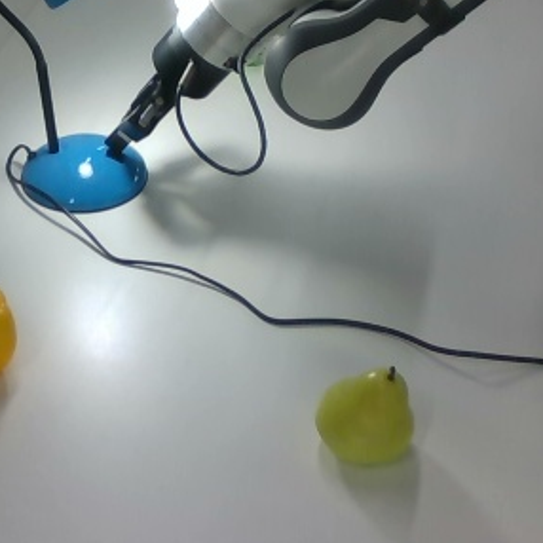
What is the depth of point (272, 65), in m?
1.012
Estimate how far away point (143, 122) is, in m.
1.156
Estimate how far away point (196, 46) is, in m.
1.103
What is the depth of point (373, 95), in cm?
98.9
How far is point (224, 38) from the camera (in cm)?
108.7
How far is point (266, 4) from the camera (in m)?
1.055
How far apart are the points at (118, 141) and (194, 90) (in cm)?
12.6
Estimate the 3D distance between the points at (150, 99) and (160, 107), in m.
0.013
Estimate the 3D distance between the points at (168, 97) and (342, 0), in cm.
20.9
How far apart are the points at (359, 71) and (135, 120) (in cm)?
26.1
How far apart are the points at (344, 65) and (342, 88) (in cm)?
2.0
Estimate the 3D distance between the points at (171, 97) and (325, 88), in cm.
21.0
